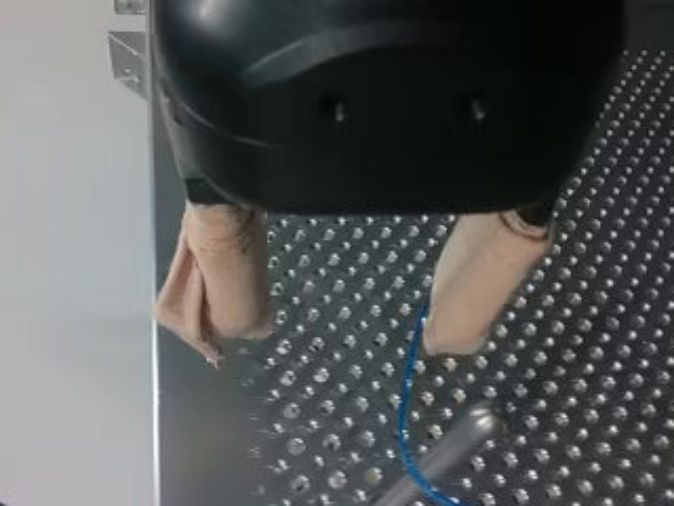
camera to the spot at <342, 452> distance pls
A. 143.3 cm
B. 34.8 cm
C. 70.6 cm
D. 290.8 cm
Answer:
B
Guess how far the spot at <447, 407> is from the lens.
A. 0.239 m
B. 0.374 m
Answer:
B
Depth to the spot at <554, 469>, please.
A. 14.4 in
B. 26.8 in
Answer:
A
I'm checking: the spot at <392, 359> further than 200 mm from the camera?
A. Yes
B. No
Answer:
A
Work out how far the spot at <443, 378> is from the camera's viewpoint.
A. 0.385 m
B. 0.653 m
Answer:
A
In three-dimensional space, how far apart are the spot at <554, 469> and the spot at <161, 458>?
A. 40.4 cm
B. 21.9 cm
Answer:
B
